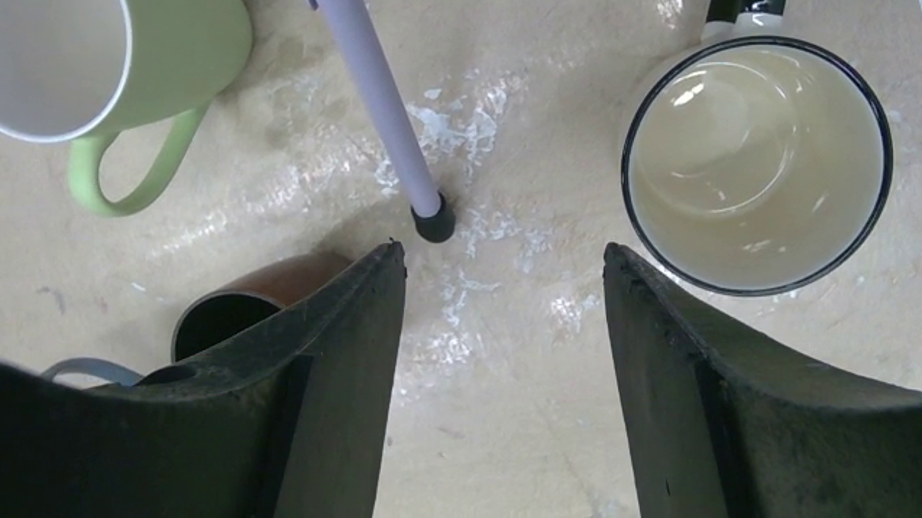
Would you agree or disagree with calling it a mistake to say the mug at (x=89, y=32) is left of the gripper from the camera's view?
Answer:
disagree
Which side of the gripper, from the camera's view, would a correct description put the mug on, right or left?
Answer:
left
